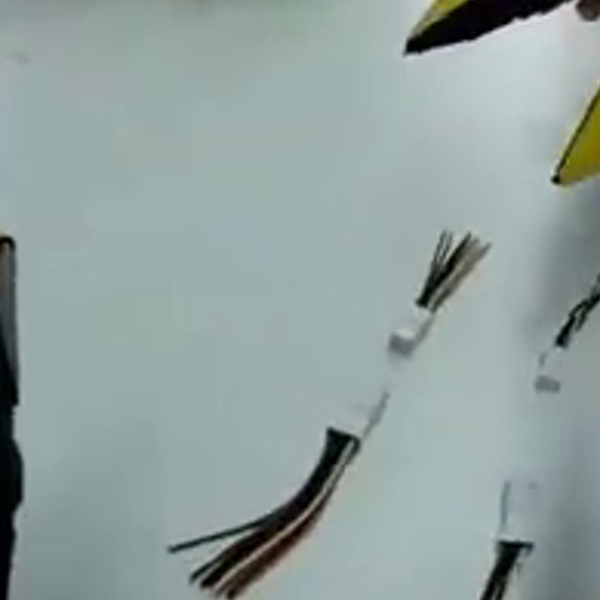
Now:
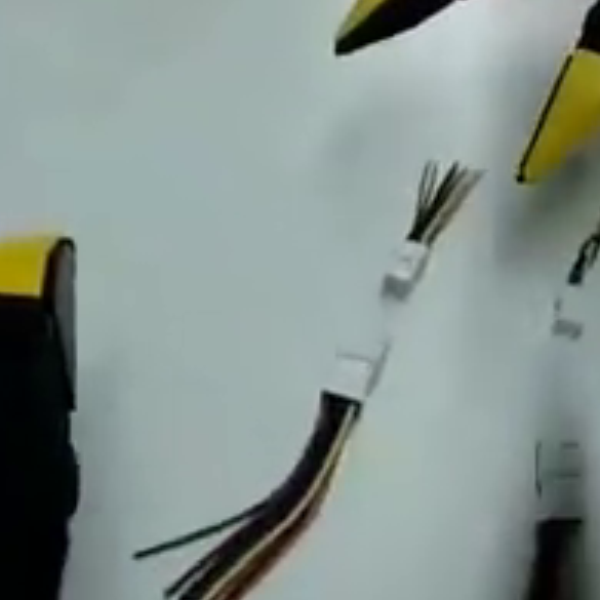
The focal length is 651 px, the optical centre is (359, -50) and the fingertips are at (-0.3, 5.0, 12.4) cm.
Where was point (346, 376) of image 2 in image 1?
[348, 417]
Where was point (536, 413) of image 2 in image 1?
[515, 454]
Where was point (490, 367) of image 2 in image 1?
[480, 412]
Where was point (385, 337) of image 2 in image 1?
[386, 386]
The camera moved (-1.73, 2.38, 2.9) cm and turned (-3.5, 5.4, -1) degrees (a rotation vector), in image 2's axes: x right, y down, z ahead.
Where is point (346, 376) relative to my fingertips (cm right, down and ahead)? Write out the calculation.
In image 1: (348, 417)
Lens distortion: noticeable, but triangulation still works here
Corrected for the turn = (348, 417) rotated by (3.5, -5.4, 1) degrees = (280, 361)
Parallax in x = 280 - 346 = -66 px
Pixels from centre = 280 - 359 = -79 px
Depth = (focal length · move right - pixels from centre · move ahead) / parallax = (651 · (-1.73) - (-79) · 2.9) / (-66) = (-1126.23 - (-229.1)) / (-66) = -897.13 / (-66) = 13.6 cm
Right of the camera ≈ -0.3 cm
Down from the camera ≈ 10.5 cm
From the fingertips = (right, down, depth) - fingertips = (-0.3, 10.5, 13.6) - (-0.3, 5.0, 12.4) = (0.0, 5.5, 1.2) cm
Between the fingers? no
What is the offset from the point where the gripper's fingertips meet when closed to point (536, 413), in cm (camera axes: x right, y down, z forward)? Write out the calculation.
In image 1: (515, 454)
Lens distortion: noticeable, but triangulation still works here
Corrected for the turn = (515, 454) rotated by (3.5, -5.4, 1) degrees = (438, 388)
Parallax in x = 438 - 536 = -98 px
Pixels from centre = 438 - 359 = 79 px
Depth = (focal length · move right - pixels from centre · move ahead) / parallax = (651 · (-1.73) - 79 · 2.9) / (-98) = (-1126.23 - 229.1) / (-98) = -1355.33 / (-98) = 13.8 cm
Right of the camera ≈ 4.8 cm
Down from the camera ≈ 12.5 cm
From the fingertips = (right, down, depth) - fingertips = (4.8, 12.5, 13.8) - (-0.3, 5.0, 12.4) = (5.1, 7.5, 1.4) cm
Between the fingers? no
